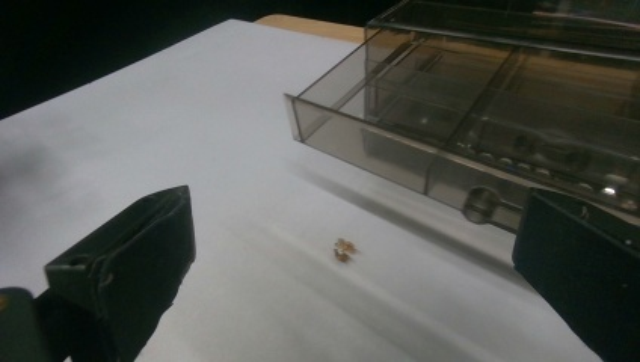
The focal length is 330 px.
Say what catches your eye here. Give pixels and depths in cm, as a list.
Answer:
- white tabletop (187, 136): 32.0 cm
- smoky plastic organizer box (483, 113): 17.5 cm

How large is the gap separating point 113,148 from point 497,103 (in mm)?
328

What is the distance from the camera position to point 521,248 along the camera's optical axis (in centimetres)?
8.7

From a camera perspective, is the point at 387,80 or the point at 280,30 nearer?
the point at 387,80

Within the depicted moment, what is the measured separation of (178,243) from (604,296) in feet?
0.300

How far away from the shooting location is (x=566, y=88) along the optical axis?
0.168m

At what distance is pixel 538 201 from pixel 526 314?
0.124 m

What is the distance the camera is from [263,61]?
1.410ft

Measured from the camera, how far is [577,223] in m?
0.071

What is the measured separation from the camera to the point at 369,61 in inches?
8.08

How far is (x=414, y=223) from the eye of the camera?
8.63 inches

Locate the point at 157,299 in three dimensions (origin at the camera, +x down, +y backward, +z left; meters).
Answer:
(0.025, -0.069, 0.034)

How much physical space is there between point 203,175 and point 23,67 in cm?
36.2

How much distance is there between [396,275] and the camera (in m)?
0.194

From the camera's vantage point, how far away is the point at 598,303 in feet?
0.218

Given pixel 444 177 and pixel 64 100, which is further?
pixel 64 100

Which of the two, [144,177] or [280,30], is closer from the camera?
[144,177]

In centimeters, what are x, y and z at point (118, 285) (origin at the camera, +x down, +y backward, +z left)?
(1.9, -5.8, 3.6)
